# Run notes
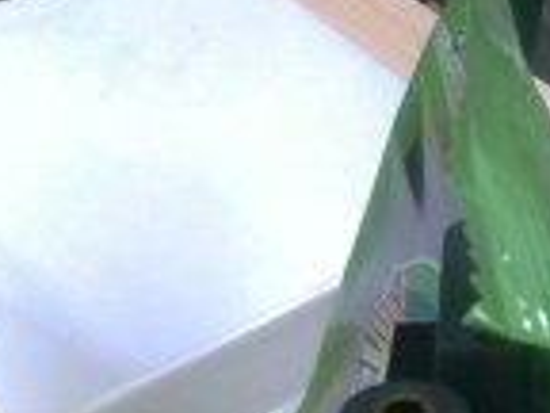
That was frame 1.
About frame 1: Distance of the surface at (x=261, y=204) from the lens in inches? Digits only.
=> 13.6
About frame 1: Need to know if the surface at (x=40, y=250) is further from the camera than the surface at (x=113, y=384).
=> Yes
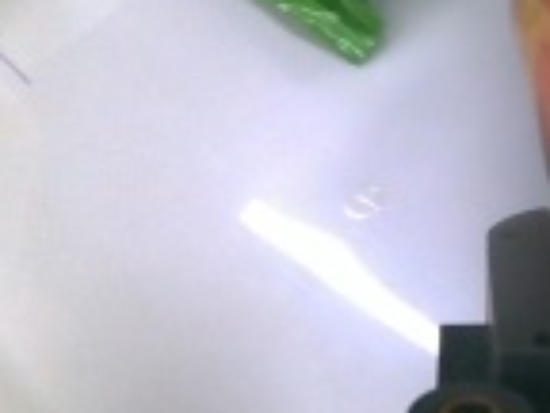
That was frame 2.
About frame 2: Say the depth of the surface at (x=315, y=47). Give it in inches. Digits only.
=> 7.9
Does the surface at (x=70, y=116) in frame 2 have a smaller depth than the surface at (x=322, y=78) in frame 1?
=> Yes
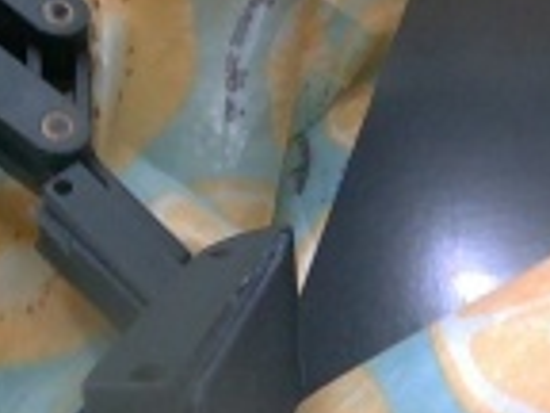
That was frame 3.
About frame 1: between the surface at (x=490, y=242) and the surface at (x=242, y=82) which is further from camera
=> surface at (x=242, y=82)
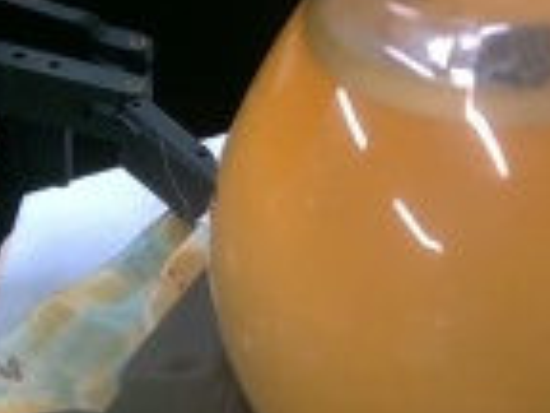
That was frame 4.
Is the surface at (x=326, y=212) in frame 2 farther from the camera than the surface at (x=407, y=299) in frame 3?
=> Yes
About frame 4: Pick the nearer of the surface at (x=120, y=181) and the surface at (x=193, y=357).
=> surface at (x=193, y=357)
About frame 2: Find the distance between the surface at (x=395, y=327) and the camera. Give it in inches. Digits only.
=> 6.1
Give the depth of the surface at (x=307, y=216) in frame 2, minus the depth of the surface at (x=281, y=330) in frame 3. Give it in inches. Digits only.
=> 3.4
